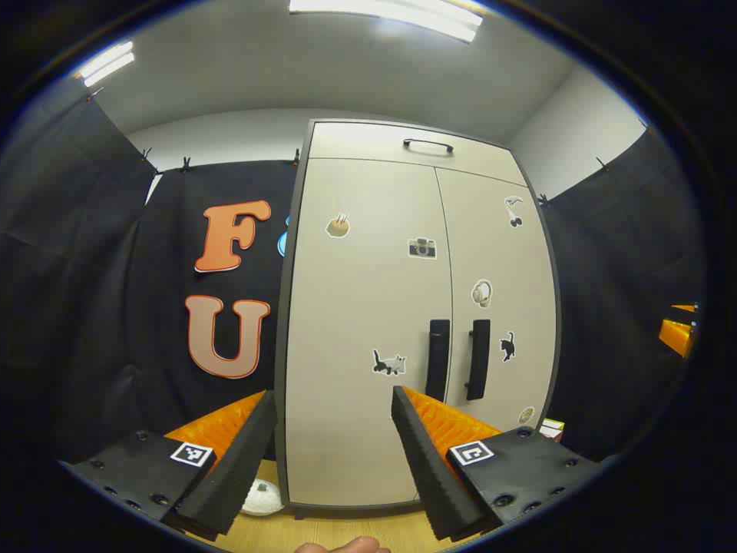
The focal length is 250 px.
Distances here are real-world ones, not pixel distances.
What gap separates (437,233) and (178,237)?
0.92m

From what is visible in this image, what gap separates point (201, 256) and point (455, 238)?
82.3 centimetres

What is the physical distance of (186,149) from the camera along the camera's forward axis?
141.8 centimetres

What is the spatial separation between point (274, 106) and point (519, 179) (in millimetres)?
2297

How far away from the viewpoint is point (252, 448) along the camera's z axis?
0.08 metres

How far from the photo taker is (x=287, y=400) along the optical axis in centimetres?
30.9

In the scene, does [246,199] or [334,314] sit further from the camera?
[246,199]

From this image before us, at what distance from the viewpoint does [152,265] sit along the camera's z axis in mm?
637

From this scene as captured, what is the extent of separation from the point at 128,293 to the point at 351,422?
33.64 inches

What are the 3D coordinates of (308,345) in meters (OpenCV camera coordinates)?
(-0.085, 0.114, 0.336)

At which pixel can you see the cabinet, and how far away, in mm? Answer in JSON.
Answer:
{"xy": [410, 307], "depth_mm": 371}

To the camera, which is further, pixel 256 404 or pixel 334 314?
pixel 334 314

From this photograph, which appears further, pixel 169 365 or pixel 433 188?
pixel 169 365

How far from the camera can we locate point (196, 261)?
728mm

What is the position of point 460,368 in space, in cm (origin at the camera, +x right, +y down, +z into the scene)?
(15.3, 16.4, 35.2)

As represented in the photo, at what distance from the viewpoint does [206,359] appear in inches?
25.77

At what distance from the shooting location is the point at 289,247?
37.4 cm

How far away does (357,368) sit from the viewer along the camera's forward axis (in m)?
0.34
